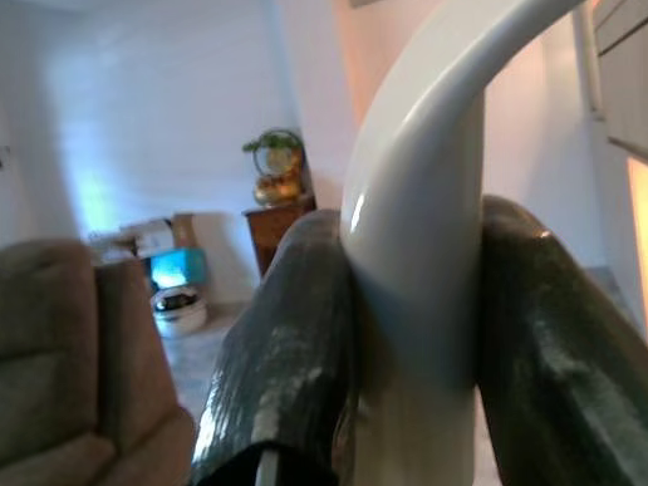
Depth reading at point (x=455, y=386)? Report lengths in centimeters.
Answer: Roughly 8 cm.
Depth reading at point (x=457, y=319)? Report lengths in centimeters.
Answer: Roughly 8 cm.
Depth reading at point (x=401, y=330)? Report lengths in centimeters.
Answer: Roughly 8 cm.
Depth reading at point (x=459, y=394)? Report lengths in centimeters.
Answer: Roughly 8 cm.
